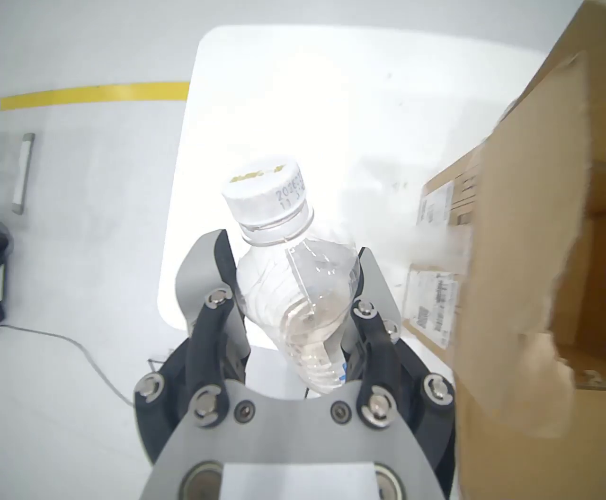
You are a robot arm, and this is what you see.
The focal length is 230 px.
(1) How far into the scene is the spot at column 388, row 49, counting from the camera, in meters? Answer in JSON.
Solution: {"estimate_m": 0.370}
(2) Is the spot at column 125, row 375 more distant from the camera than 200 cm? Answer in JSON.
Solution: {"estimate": false}
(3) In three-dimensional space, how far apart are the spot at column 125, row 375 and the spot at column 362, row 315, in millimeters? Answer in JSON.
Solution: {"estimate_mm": 1469}
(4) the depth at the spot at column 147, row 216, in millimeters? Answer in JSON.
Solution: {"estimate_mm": 1076}
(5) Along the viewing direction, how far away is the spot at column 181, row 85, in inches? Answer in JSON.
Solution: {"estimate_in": 41.7}
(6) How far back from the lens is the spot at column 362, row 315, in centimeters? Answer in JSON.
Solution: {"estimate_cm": 9.2}
